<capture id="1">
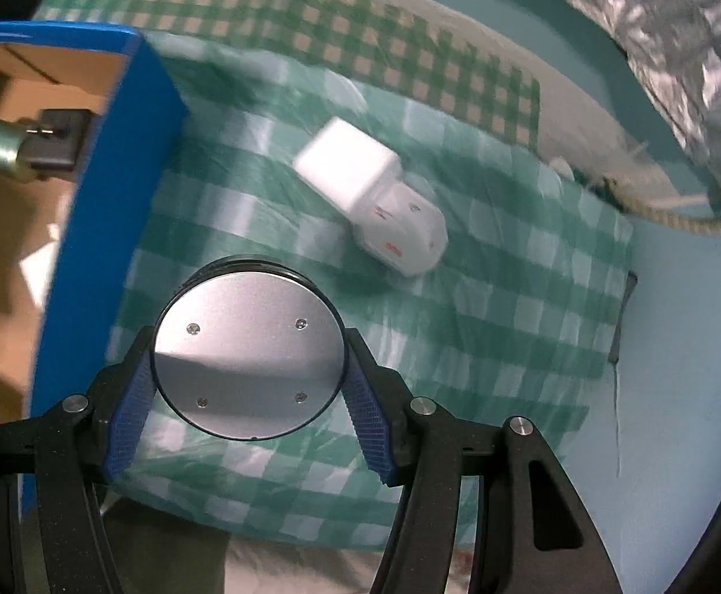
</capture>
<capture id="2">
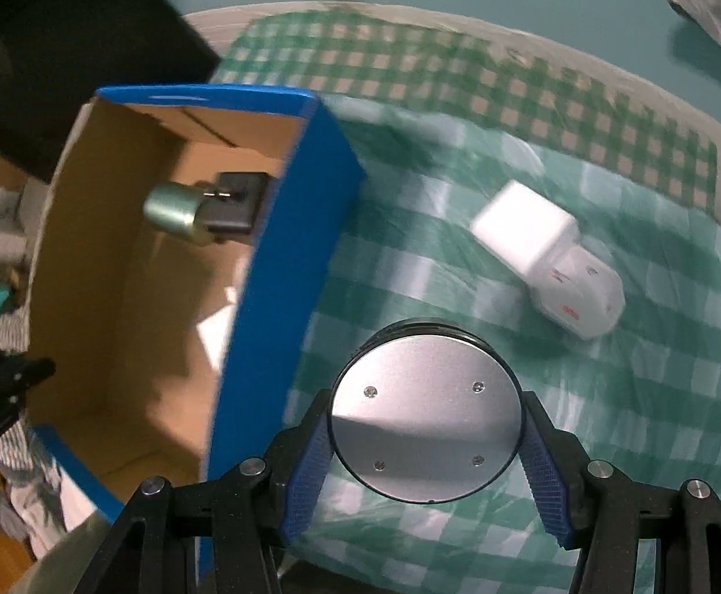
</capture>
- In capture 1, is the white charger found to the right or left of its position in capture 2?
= left
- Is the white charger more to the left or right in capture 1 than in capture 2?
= left
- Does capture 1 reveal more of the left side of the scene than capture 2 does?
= no
